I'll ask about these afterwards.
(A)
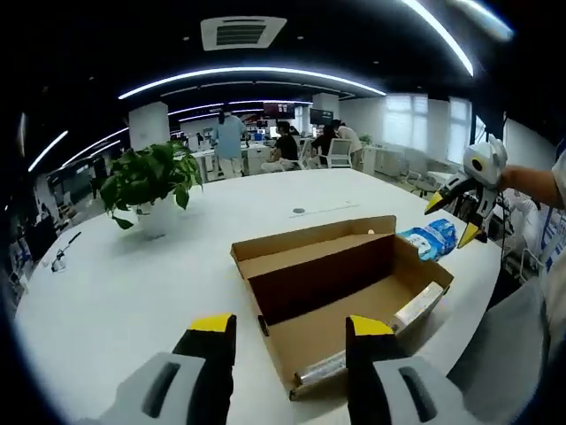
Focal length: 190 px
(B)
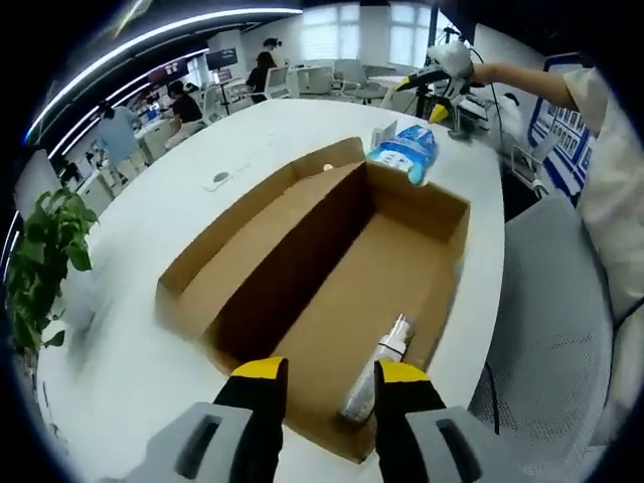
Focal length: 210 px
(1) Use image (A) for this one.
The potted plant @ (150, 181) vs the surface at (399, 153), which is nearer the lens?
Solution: potted plant @ (150, 181)
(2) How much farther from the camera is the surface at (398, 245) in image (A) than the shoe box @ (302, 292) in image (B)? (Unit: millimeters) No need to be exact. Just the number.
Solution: 71
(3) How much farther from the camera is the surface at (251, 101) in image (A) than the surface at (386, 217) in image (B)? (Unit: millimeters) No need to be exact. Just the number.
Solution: 4629
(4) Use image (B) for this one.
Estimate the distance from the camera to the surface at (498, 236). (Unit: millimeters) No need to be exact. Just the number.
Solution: 299
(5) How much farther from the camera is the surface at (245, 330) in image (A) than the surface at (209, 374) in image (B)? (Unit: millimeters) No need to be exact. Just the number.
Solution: 55
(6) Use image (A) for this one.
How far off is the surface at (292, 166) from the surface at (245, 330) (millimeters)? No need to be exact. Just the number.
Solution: 2640
